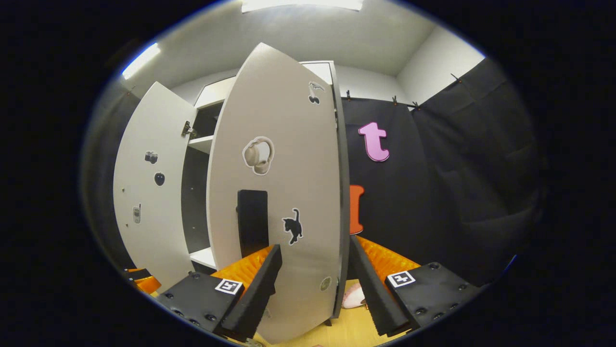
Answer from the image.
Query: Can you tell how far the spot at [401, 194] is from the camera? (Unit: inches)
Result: 29.6 inches
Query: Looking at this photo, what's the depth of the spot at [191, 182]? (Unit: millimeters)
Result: 402 millimeters
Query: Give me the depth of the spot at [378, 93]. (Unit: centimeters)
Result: 124.6 centimeters
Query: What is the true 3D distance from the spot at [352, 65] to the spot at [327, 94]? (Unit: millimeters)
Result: 1699 millimeters
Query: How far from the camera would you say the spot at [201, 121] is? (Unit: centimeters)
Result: 41.1 centimeters
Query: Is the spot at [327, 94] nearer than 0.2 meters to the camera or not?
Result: No
